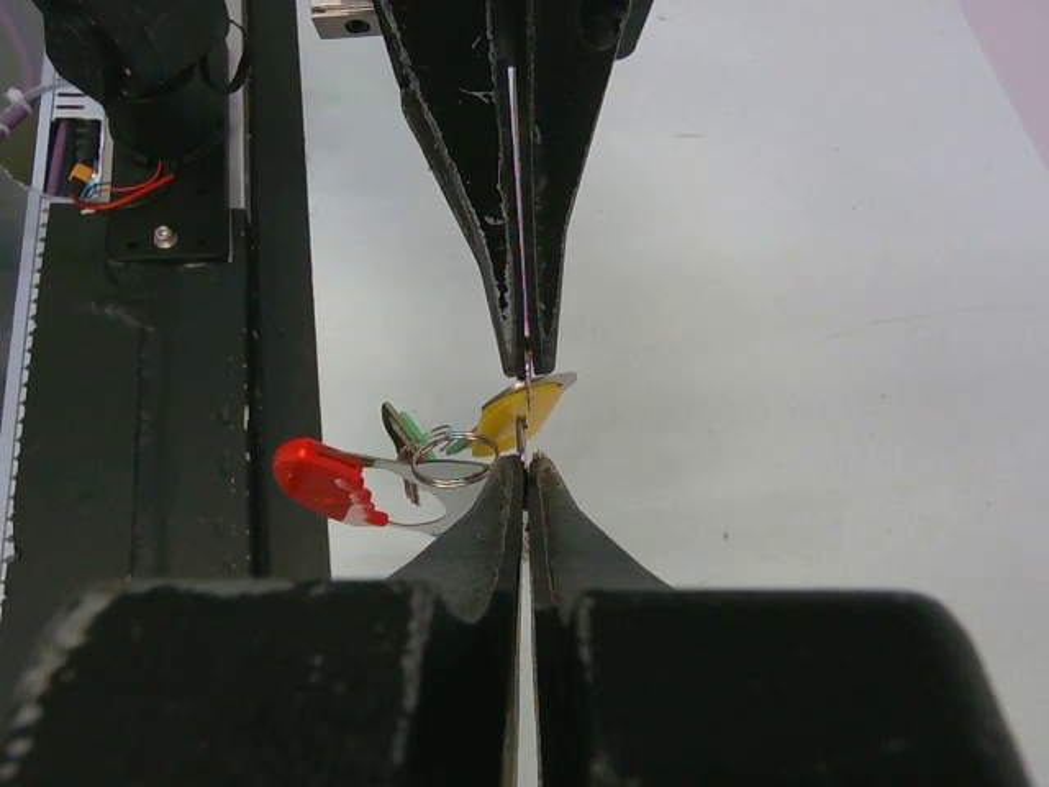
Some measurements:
[request] Which way would a fan aimed from the yellow key @ <500, 413> at the red-headed key @ <322, 476> push the air, left or right as seen by the camera?
[reply] left
[request] Suppose a hand passes sideways just in front of the lens, blocking the yellow key @ <500, 413> later than the red-headed key @ <322, 476>. From which side, left or right, did it enter?
[reply] left
